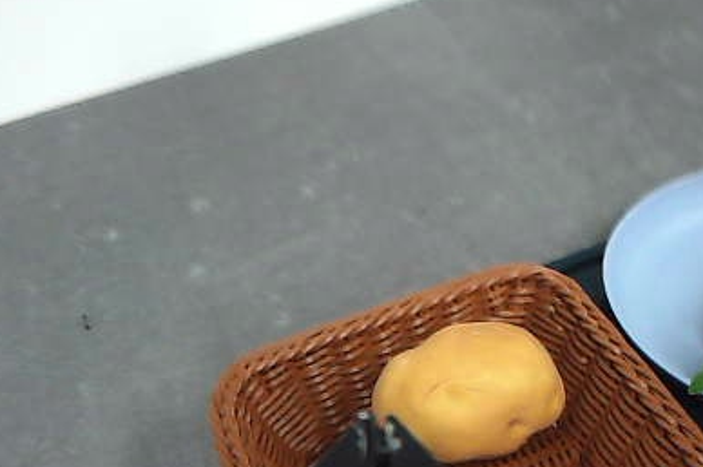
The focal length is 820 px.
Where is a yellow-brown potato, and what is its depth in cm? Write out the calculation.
Position in the image: (479, 386)
Edge pixels: (432, 334), (503, 453)
Span in the image = √((503 - 432)² + (453 - 334)²) = 139 px
Real span ≈ 6.4 cm
Depth = focal length × real span / span in the image = 820 × 6.4 / 139 = 37.8 cm
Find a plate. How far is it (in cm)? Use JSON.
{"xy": [680, 248], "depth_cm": 50.9}
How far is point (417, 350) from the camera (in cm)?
39.7
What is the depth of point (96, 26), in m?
0.691
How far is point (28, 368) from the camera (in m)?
0.513
